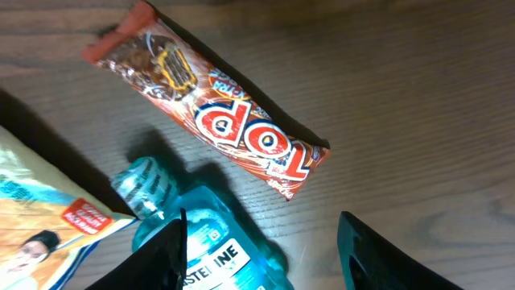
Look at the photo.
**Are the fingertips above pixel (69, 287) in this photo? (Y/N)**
Y.

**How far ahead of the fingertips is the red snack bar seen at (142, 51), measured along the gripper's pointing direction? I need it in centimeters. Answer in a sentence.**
In the pointing direction, the distance still to close between the jaws and the red snack bar seen at (142, 51) is 9.7 cm.

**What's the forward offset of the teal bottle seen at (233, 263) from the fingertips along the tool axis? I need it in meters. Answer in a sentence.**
For the fingertips to be even with the teal bottle seen at (233, 263), the arm must advance 0.061 m.

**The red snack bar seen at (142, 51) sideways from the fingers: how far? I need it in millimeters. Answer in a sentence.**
The lateral offset of the red snack bar seen at (142, 51) from the gripper fingertips is 70 mm left.

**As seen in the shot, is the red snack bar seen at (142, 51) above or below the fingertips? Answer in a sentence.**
In the shot, the red snack bar seen at (142, 51) is above the fingertips.

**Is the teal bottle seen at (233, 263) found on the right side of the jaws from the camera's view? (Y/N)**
N.

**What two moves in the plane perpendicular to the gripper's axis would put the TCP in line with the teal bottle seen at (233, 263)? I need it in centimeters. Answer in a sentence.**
The in-plane displacement from the gripper axis to the teal bottle seen at (233, 263) amounts to 1.5 cm left and 8.3 cm down.

